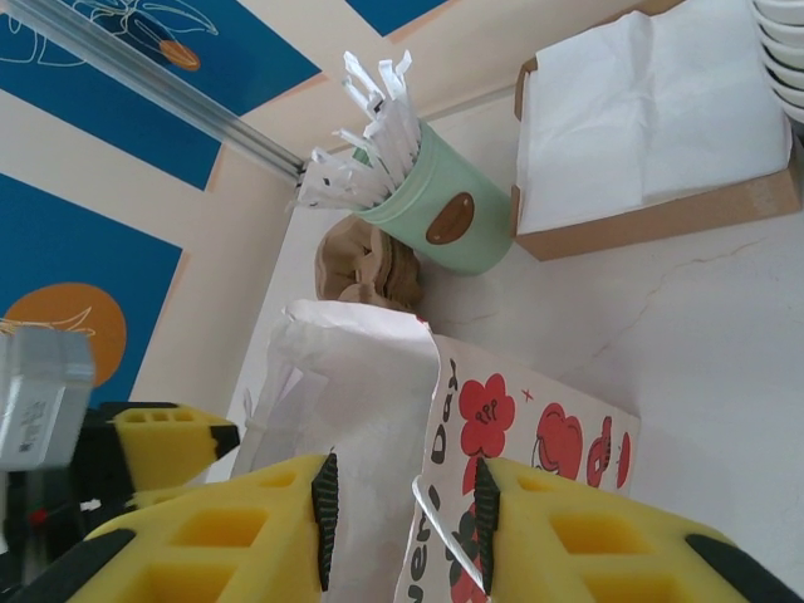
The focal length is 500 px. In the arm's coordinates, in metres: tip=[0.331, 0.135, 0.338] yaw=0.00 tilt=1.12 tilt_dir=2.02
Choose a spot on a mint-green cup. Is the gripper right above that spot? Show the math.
Mint-green cup: at (447, 212)
Spot straight below the gripper: (745, 536)
Gap right in the image ≈ -0.148 m
Gap up in the image ≈ 0.270 m
Image right, in the arm's axes = (cos(yaw), sin(yaw)) = (cos(0.00), sin(0.00)) = (1.000, 0.000)
Image up, in the arm's axes = (-sin(yaw), cos(yaw)) = (0.000, 1.000)
Move = gap right * image right + gap up * image up = -0.148 * (1.000, 0.000) + 0.270 * (0.000, 1.000) = (-0.148, 0.270) m
New position = tip + move = (0.331, 0.135) + (-0.148, 0.270) = (0.183, 0.405) m
Length of the move = sqrt((-0.148)^2 + 0.270^2) = 0.308 m
Lined up (within 0.02 m)? 0.308 >= 0.02, so no
